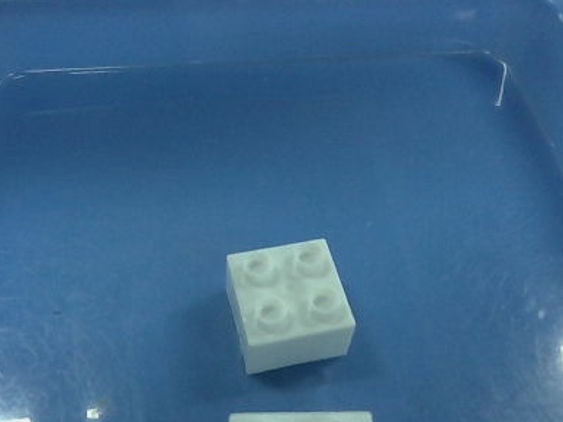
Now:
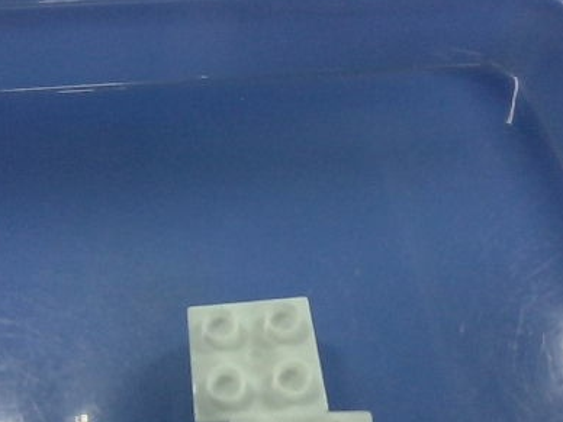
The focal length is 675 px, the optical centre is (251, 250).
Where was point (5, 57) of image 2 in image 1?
[59, 41]
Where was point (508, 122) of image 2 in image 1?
[497, 104]
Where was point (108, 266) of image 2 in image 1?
[154, 218]
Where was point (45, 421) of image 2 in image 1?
[108, 342]
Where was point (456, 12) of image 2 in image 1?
[452, 6]
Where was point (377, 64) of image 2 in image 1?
[383, 51]
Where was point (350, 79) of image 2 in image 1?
[359, 64]
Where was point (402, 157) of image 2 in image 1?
[405, 131]
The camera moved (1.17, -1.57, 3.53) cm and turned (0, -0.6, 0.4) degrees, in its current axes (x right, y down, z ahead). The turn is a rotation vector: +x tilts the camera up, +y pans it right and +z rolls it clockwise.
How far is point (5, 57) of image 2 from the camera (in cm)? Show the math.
In image 1: (59, 41)
Lens distortion: small
Corrected for the turn = (59, 41) rotated by (0, 0.6, -0.4) degrees = (65, 43)
Disparity in x = 65 - 5 = 60 px
Pixels from centre = 65 - 251 = -186 px
Depth = (focal length * move right - pixels from centre * move ahead) / disparity = (675 * 1.17 - (-186) * 3.53) / 60 = (789.75 - (-656.58)) / 60 = 1446.33 / 60 = 24.1 cm
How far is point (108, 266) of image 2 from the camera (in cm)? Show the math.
In image 1: (154, 218)
Lens distortion: small
Corrected for the turn = (154, 218) rotated by (0, 0.6, -0.4) degrees = (161, 219)
Disparity in x = 161 - 108 = 53 px
Pixels from centre = 161 - 251 = -90 px
Depth = (focal length * move right - pixels from centre * move ahead) / disparity = (675 * 1.17 - (-90) * 3.53) / 53 = (789.75 - (-317.7)) / 53 = 1107.45 / 53 = 20.9 cm
